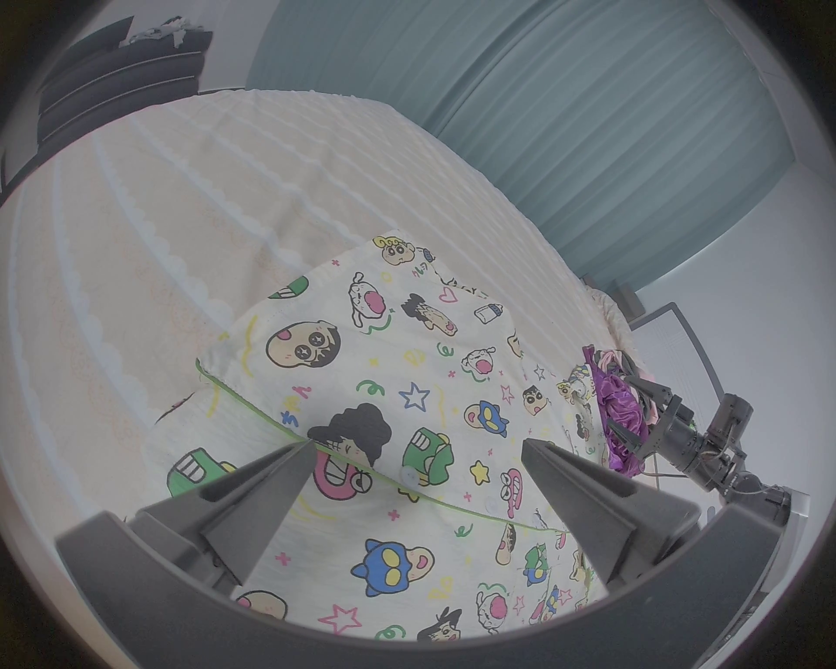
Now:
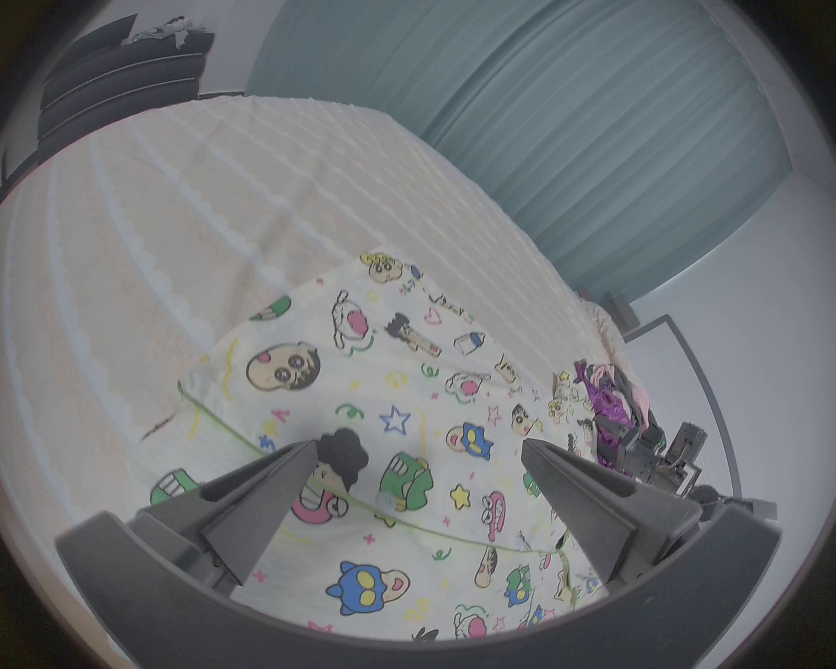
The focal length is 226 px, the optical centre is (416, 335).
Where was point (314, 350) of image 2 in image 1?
[334, 328]
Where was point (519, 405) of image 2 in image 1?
[533, 386]
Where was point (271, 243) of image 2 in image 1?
[286, 227]
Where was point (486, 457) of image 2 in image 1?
[503, 435]
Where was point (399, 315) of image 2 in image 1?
[413, 296]
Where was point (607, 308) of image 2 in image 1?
[613, 295]
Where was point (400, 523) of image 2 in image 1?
[423, 498]
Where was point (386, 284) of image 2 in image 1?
[399, 266]
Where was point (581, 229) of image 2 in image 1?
[585, 217]
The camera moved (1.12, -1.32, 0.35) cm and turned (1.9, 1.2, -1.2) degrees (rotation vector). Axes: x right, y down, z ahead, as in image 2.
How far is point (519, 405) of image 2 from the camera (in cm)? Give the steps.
In image 1: (533, 386)
Lens distortion: too large to triangulate
Estimated depth ≈ 28.5 cm
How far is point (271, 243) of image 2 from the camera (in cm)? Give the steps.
In image 1: (286, 227)
Lens distortion: too large to triangulate
Estimated depth ≈ 18.4 cm
